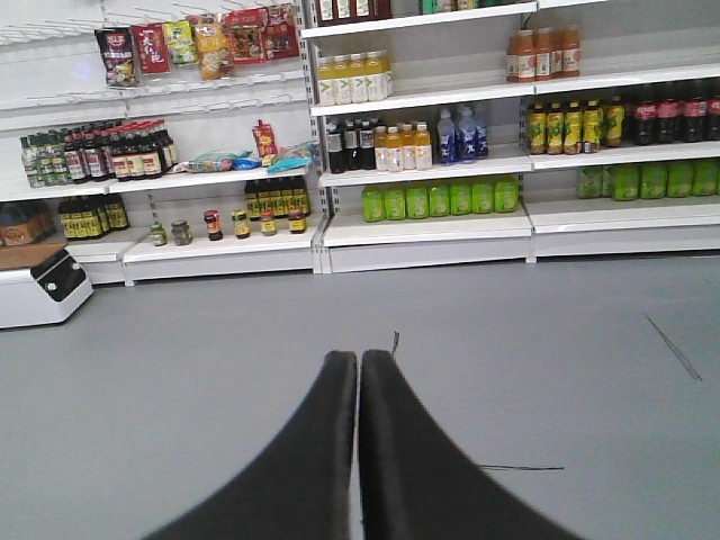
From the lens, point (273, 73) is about two hundred fifty-nine centimetres away.
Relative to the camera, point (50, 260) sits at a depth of two hundred thirty-eight centimetres.
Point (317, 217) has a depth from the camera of two hundred seventy-six centimetres.
